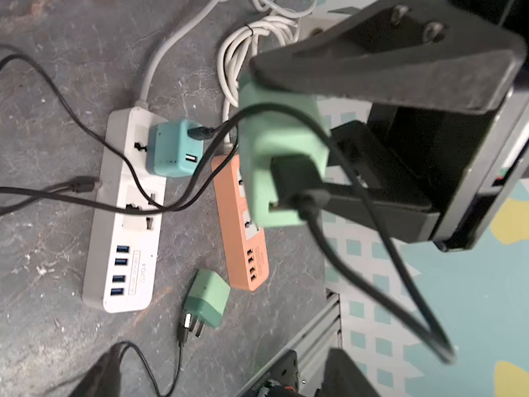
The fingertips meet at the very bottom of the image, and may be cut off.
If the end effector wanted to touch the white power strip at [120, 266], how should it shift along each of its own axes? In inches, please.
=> 3.0 inches left, 3.5 inches down, 5.9 inches forward.
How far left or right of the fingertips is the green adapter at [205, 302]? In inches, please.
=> 0.5 inches left.
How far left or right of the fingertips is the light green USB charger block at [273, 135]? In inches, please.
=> 0.7 inches right.
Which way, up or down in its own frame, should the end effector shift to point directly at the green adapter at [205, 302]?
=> Down.
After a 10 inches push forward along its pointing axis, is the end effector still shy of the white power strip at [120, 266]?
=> Nope.
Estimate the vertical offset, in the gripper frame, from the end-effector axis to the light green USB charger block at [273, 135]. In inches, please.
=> 2.0 inches up.
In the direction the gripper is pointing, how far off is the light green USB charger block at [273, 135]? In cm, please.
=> Approx. 4.7 centimeters.
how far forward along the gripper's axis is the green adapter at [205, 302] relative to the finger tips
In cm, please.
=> Approx. 20.2 centimeters.
